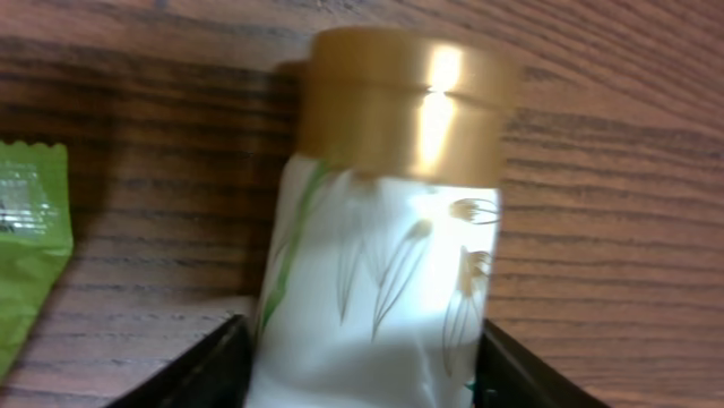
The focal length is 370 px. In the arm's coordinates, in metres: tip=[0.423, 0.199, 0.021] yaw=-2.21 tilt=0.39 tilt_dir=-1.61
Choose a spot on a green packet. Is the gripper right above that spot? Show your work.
Green packet: at (36, 237)
Where the gripper would land: (357, 337)
Gap right in the image ≈ -0.070 m
Gap up in the image ≈ 0.029 m
Image right, in the arm's axes = (cos(yaw), sin(yaw)) = (cos(-2.21), sin(-2.21)) = (-0.597, -0.803)
Image up, in the arm's axes = (-sin(yaw), cos(yaw)) = (0.803, -0.597)
Move = gap right × image right + gap up × image up = -0.070 × (-0.597, -0.803) + 0.029 × (0.803, -0.597) = (0.065, 0.039) m
Target = tip + move = (0.423, 0.199) + (0.065, 0.039) = (0.488, 0.238) m
Length of the move = √(0.065² + 0.039²) = 0.076 m
Lined up (within 0.02 m)? 0.076 ≥ 0.02, so no
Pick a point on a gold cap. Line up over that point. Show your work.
Gold cap: at (411, 92)
Where the gripper would land: (357, 337)
Gap right in the image ≈ 0.006 m
Gap up in the image ≈ 0.061 m
Image right, in the arm's axes = (cos(yaw), sin(yaw)) = (cos(-2.21), sin(-2.21)) = (-0.597, -0.803)
Image up, in the arm's axes = (-sin(yaw), cos(yaw)) = (0.803, -0.597)
Move = gap right × image right + gap up × image up = 0.006 × (-0.597, -0.803) + 0.061 × (0.803, -0.597) = (0.045, -0.041) m
Target = tip + move = (0.423, 0.199) + (0.045, -0.041) = (0.468, 0.158) m
Length of the move = √(0.045² + (-0.041)²) = 0.061 m
Lined up to begin with (within 0.02 m)? 0.061 ≥ 0.02, so no
